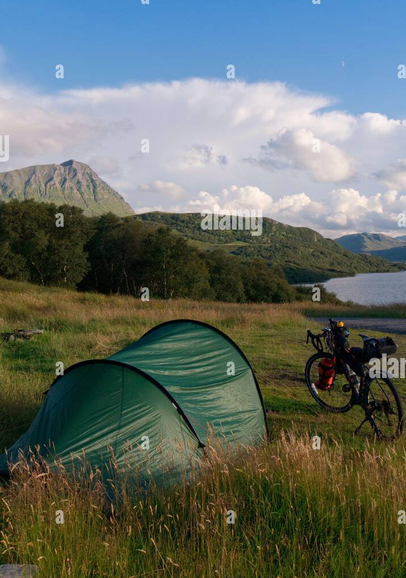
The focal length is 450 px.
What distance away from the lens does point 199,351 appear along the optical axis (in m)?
7.64

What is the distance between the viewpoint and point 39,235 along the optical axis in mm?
57098

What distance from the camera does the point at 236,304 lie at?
2794cm

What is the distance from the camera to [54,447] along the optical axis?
5.40 m

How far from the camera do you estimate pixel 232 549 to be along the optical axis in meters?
3.74

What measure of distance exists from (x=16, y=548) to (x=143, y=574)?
1.12 meters

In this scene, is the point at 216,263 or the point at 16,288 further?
the point at 216,263

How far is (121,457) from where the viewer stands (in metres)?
5.30

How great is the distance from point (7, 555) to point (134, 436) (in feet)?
5.87

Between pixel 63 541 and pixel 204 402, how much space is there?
9.47 feet

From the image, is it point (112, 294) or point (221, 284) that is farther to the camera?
point (221, 284)

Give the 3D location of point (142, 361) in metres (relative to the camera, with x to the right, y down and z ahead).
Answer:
(-0.84, 1.02, 6.59)

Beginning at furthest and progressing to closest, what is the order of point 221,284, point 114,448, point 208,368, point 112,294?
point 221,284, point 112,294, point 208,368, point 114,448

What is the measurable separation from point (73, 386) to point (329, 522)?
3.45 metres

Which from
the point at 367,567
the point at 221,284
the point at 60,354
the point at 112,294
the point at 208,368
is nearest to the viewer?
the point at 367,567

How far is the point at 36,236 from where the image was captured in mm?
57077

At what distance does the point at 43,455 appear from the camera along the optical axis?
18.4ft

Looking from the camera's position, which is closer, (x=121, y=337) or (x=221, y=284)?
(x=121, y=337)

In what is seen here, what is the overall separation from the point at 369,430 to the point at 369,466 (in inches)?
115

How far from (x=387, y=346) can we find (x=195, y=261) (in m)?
55.4

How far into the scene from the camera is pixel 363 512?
4.18 meters

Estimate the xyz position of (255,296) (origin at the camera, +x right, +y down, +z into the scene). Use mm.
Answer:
(9112, 1263, 77528)

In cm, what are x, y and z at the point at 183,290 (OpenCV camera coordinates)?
(-244, 19, 5937)
